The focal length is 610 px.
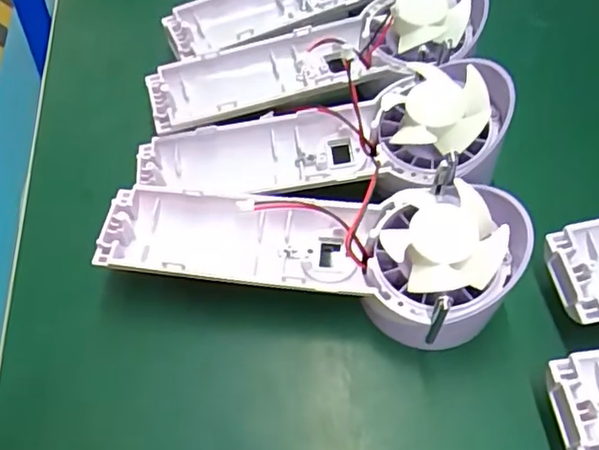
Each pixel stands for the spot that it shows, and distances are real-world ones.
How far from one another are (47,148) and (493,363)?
0.243m

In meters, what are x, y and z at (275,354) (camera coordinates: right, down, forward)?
(-0.011, 0.057, 0.269)

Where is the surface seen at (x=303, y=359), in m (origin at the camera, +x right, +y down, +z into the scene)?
(0.002, 0.058, 0.265)

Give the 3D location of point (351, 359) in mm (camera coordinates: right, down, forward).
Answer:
(22, 58, 261)

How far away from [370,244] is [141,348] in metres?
0.114

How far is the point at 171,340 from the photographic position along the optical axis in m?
0.278

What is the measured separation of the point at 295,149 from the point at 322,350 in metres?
0.099

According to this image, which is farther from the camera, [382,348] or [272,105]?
[272,105]

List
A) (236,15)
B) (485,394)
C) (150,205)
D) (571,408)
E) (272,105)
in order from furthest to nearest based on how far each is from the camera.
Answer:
(236,15) > (272,105) > (150,205) > (485,394) > (571,408)

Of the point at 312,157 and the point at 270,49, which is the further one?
the point at 270,49

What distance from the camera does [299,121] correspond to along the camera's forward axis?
299 mm

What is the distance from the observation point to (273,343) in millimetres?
273

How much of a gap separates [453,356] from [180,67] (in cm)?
19.9

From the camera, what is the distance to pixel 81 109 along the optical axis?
33.1 centimetres

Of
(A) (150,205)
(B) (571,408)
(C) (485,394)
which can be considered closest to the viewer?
(B) (571,408)

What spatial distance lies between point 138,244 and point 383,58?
0.155 metres

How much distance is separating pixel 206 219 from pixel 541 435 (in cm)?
16.6

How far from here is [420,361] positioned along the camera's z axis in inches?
10.26

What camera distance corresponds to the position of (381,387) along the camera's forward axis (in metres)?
0.256

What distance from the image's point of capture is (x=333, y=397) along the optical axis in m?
0.254

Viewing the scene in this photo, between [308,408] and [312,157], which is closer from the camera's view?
[308,408]

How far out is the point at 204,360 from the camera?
0.275 m

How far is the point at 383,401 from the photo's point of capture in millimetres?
252
